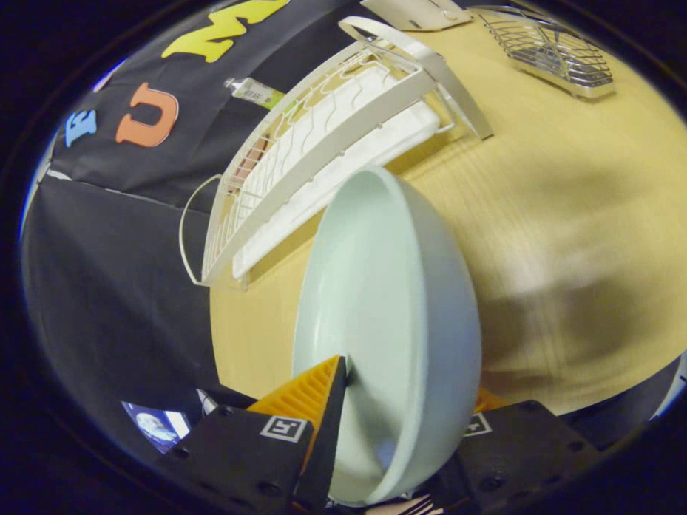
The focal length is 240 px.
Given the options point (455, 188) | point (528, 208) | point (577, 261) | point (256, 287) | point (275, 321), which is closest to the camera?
point (577, 261)

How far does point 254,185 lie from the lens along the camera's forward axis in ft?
1.33

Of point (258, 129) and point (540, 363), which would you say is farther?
point (258, 129)

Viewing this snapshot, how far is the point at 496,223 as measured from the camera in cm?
12.4

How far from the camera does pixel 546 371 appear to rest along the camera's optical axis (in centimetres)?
8.0

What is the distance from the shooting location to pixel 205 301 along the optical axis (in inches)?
30.77

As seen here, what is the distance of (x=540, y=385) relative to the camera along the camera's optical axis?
7.9 cm

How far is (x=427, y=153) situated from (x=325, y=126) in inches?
7.04

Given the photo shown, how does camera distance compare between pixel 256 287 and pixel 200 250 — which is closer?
pixel 256 287

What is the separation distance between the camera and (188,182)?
0.86 meters

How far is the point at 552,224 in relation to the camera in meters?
0.10

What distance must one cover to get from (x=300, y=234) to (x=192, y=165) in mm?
873

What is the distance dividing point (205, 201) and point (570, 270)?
1248 mm

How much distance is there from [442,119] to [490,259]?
0.15 meters

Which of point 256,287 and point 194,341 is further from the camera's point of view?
point 194,341

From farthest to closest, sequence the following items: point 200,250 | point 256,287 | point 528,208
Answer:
point 200,250, point 256,287, point 528,208

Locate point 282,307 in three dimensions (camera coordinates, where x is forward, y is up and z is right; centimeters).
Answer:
(31.0, -7.6, -8.5)

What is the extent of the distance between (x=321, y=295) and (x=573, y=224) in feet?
0.65

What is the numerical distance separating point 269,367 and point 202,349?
1.899ft

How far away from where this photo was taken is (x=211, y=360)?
2.252ft

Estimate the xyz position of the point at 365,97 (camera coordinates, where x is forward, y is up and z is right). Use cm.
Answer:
(24.7, 24.7, 1.9)

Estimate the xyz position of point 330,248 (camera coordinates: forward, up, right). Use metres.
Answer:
(0.190, 0.008, -0.010)

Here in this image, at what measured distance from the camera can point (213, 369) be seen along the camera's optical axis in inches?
26.53
